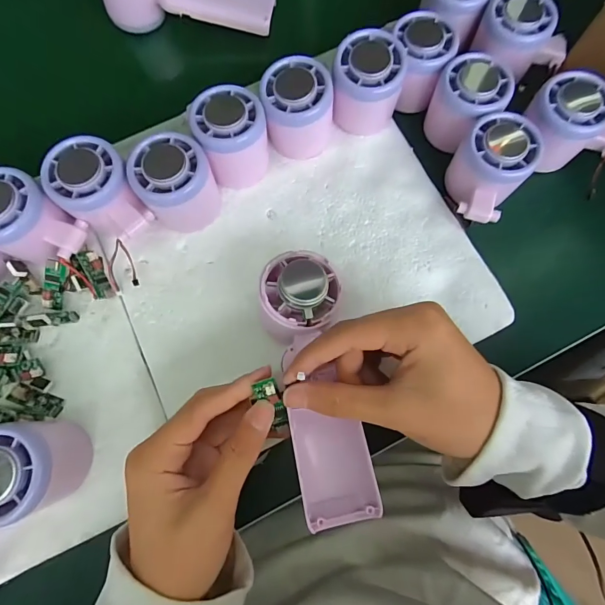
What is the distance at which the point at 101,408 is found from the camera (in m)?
0.276

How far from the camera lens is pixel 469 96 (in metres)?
0.288

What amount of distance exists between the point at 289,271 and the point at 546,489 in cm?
18.8

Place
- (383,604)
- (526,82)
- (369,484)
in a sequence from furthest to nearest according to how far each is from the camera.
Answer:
(526,82), (383,604), (369,484)

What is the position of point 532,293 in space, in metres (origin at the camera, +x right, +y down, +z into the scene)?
(0.266, -0.011, 0.437)

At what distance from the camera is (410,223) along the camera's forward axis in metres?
0.310

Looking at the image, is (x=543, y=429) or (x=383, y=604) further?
(x=383, y=604)

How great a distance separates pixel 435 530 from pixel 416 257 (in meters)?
0.247

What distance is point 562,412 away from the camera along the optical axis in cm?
20.6

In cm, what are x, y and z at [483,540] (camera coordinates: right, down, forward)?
(17.3, 22.7, 36.0)

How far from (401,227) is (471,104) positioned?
104mm

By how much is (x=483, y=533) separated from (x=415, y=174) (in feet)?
1.125

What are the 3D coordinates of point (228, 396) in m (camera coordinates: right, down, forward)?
(-0.046, 0.058, 0.231)

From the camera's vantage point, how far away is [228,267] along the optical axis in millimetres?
304

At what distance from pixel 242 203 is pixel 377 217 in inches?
4.44

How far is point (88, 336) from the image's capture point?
0.287 m

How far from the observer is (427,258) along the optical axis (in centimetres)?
30.1

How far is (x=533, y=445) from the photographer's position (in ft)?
0.645

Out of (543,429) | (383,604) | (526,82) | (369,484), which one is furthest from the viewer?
(526,82)

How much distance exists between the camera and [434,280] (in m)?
0.297

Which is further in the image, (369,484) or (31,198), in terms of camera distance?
(31,198)

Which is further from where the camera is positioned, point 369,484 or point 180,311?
point 180,311

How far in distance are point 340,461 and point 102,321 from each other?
20.6cm
